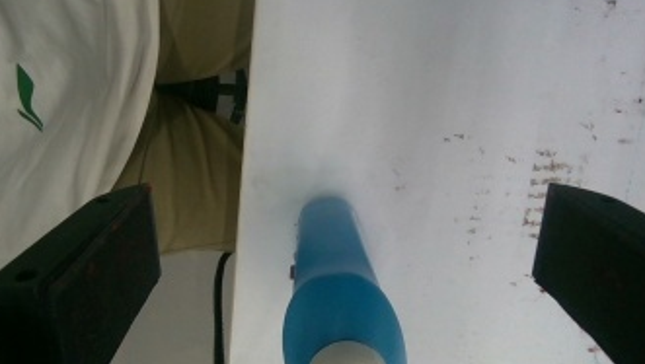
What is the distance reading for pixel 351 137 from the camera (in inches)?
13.00

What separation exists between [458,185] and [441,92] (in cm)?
7.4

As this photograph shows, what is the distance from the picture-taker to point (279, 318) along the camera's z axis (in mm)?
355

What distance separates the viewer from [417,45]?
319 millimetres

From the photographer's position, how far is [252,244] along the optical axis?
0.344 m

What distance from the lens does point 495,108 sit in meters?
0.327

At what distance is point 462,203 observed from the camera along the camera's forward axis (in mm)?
339

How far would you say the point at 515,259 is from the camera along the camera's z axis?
347 millimetres

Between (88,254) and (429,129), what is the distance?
0.293 metres

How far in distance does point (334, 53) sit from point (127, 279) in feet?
0.889

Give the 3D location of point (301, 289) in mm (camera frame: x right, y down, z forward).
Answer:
(-9, 47, 185)

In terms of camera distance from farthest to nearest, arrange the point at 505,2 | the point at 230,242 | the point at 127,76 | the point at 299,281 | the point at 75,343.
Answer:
the point at 230,242, the point at 127,76, the point at 505,2, the point at 299,281, the point at 75,343

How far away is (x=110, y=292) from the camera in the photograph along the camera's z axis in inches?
2.88

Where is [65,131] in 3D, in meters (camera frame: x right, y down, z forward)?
(-0.220, -0.043, 0.351)

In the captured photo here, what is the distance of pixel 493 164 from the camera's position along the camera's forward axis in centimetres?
33.4

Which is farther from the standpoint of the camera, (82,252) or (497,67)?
(497,67)

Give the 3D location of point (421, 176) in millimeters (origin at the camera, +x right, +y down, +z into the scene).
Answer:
(77, -5, 335)

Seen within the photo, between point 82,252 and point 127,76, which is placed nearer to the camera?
point 82,252

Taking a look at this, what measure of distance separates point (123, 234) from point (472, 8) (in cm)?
31.2

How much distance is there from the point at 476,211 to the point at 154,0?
0.339 m

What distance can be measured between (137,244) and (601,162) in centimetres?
35.7

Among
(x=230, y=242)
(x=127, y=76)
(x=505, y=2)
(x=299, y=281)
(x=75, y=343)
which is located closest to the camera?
(x=75, y=343)

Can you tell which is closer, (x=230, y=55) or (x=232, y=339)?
(x=232, y=339)
